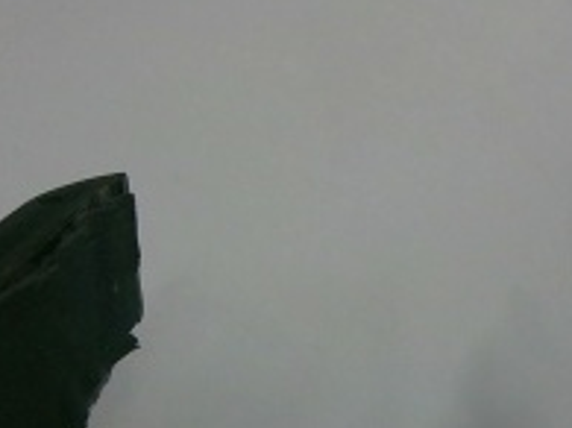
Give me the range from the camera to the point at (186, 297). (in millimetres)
Around 178 mm.
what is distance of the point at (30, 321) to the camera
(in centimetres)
7.1 cm, roughly.
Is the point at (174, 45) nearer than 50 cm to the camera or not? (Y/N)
Y.
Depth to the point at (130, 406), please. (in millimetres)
It's 154 mm away.
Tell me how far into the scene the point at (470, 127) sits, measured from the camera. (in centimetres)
Approximately 25.0 cm.
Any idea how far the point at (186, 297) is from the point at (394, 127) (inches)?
Estimated: 4.4 in.
